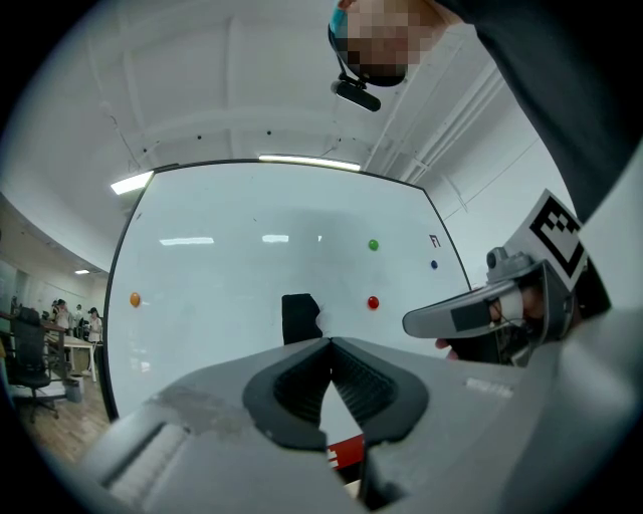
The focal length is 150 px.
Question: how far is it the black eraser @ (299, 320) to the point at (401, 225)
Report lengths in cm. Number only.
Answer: 43.9

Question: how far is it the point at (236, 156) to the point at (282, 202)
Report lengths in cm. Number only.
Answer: 249.1

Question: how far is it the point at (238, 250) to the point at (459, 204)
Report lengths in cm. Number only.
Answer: 264.6

